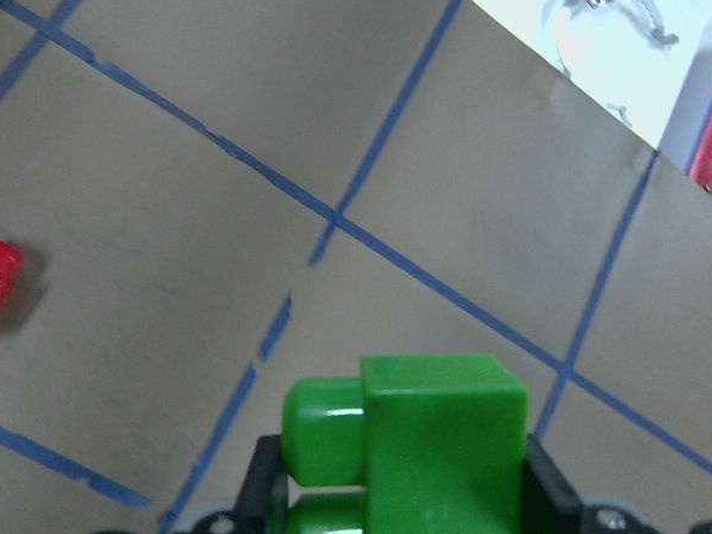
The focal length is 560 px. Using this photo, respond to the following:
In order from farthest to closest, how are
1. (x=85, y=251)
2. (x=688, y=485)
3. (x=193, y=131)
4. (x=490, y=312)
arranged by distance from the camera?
1. (x=688, y=485)
2. (x=490, y=312)
3. (x=193, y=131)
4. (x=85, y=251)

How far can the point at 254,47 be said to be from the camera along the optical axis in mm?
424

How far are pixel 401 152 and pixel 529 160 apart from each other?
0.122 meters

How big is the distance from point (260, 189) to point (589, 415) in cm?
34.0

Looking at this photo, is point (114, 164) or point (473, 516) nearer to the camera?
point (473, 516)

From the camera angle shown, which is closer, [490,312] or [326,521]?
[326,521]

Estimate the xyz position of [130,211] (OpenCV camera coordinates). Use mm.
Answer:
(-155, -38, 386)

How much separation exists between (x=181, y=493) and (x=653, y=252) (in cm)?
45.7

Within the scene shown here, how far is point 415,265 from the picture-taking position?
45.1 cm

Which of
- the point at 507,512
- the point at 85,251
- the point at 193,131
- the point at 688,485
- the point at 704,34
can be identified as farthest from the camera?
the point at 704,34

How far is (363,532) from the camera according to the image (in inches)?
5.34

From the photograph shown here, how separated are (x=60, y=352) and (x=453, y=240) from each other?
0.299 metres

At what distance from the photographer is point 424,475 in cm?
13.2

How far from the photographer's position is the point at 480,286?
0.468 meters

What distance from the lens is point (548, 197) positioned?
19.54 inches

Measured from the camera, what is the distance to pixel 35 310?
1.189ft

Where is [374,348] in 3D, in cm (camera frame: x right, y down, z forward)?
(1.4, 6.3, 43.3)

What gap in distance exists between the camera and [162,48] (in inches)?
15.83

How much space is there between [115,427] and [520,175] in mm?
374

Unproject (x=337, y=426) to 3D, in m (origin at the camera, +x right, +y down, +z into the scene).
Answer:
(-0.004, 0.038, 0.135)

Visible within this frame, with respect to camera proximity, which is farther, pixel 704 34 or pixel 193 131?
pixel 704 34

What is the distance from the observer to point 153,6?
1.321 feet

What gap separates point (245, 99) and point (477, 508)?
1.169 feet
